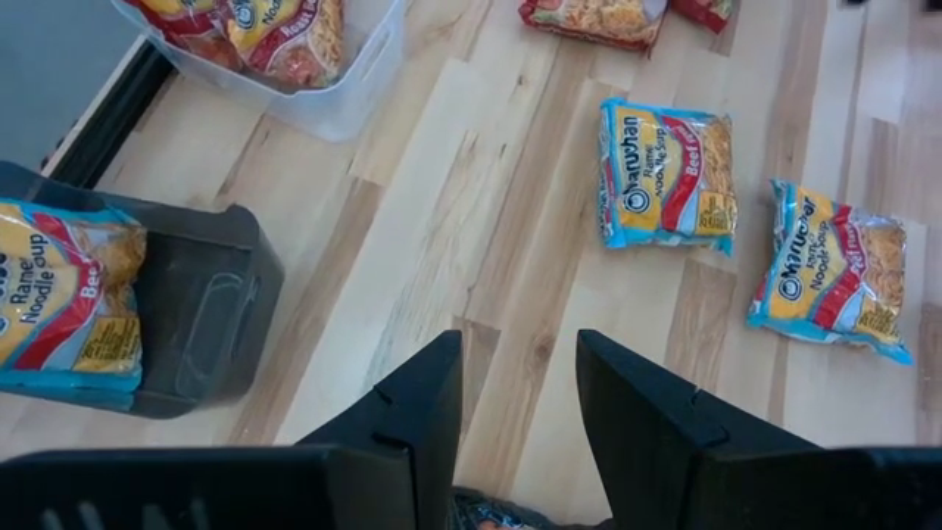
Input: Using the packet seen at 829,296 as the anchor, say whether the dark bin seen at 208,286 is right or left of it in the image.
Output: Left.
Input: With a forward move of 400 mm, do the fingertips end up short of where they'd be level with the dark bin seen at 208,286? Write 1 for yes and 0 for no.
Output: 0
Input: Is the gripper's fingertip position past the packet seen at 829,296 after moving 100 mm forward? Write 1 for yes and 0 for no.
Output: 0
